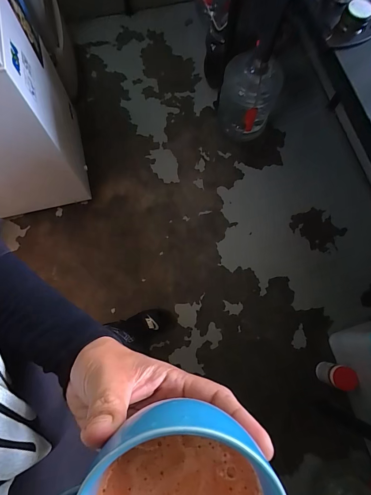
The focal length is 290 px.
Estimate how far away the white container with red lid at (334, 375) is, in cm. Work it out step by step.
Edge pixels: (315, 367), (358, 384)
Actual span ≈ 19.8 cm
Apparent span = √((358 − 315)² + (384 − 367)²) = 46 px
Distance from the camera = focal length × actual span ÷ apparent span = 290 × 19.8 ÷ 46 = 124.8 cm
